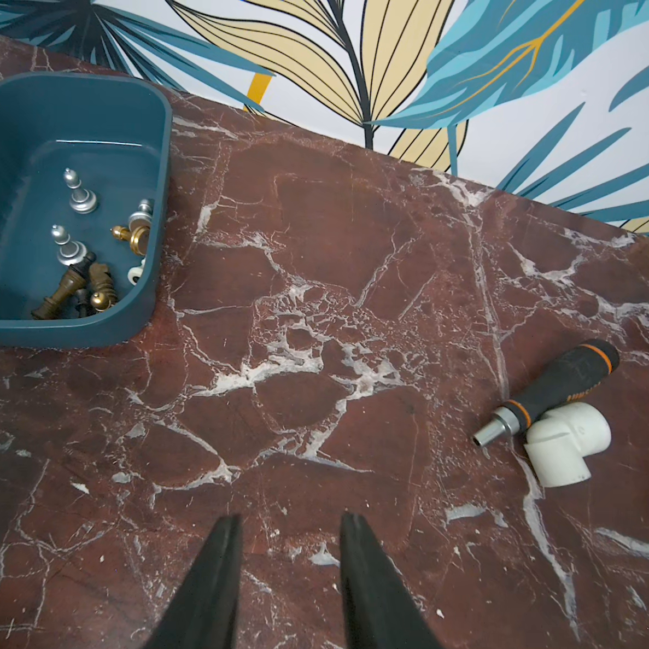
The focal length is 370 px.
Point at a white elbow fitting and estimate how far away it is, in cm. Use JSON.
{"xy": [569, 445], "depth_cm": 28.2}
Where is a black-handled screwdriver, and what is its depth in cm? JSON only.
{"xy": [562, 381], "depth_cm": 31.1}
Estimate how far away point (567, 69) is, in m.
0.35
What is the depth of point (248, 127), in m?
0.44
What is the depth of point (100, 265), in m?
0.32
